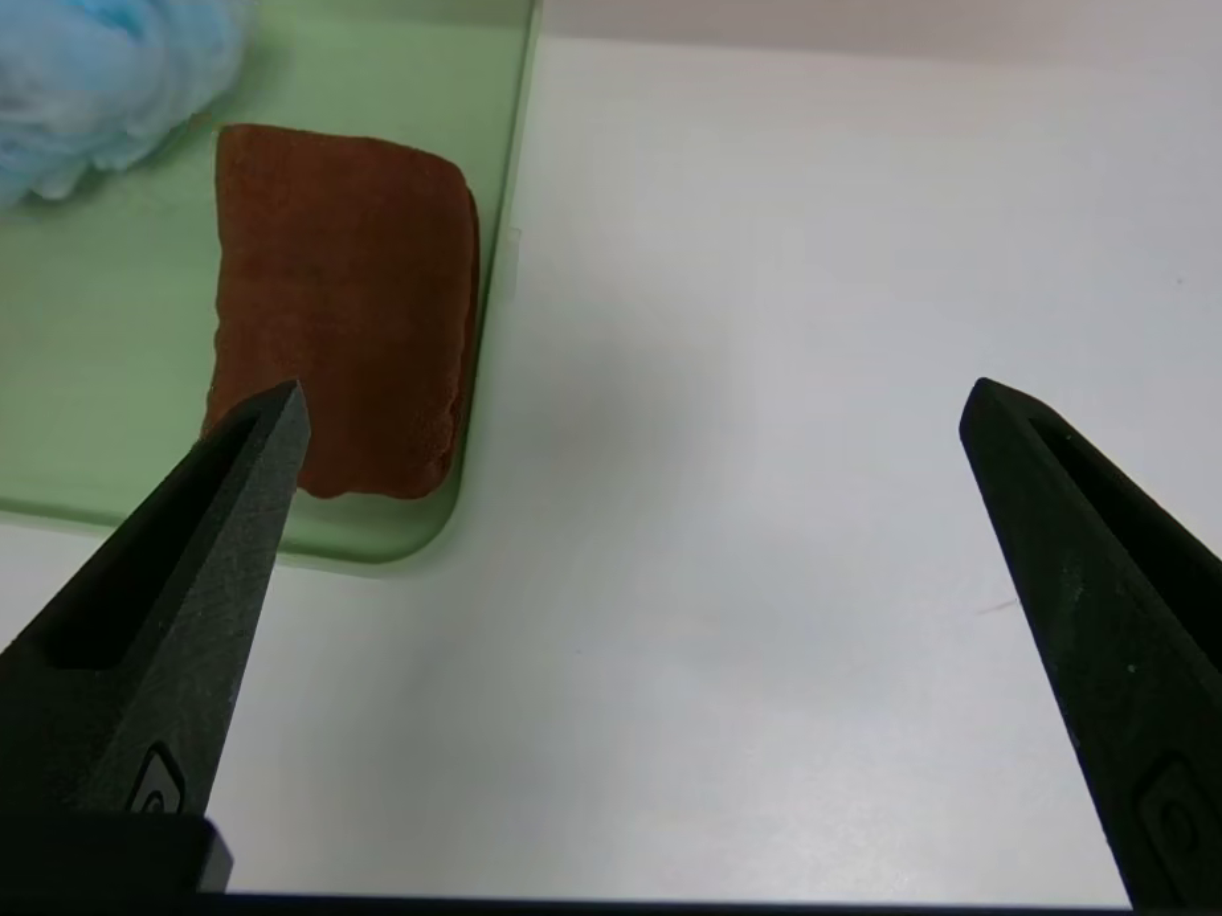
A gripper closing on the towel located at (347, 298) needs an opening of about 8.6 cm.
